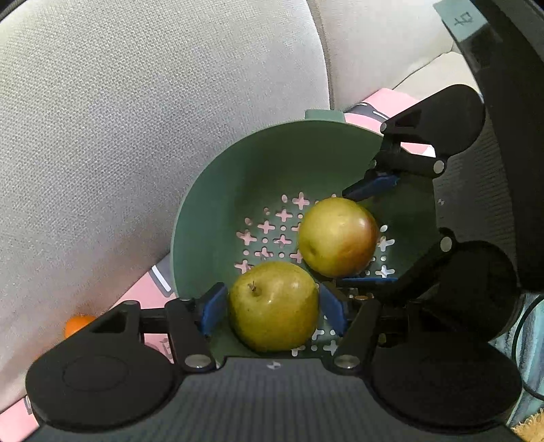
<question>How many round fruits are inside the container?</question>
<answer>Two</answer>
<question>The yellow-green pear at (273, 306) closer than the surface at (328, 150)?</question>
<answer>yep</answer>
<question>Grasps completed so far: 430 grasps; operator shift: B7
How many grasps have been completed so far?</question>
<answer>So far, 430 grasps have been completed.</answer>
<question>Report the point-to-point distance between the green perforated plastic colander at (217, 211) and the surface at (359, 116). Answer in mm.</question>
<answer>235</answer>
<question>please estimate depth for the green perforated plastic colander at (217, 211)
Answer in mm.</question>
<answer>178</answer>
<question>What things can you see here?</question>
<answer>Colander, round fruits, black gripper, pink cloth, grey surface</answer>
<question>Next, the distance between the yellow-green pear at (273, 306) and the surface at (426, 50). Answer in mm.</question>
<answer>631</answer>
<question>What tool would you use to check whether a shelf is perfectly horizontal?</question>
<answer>A spirit level</answer>
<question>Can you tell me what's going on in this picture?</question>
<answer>A black gripper with blue-tipped fingers is reaching into a green colander holding two round yellowish fruits, set on a pink patterned cloth.</answer>
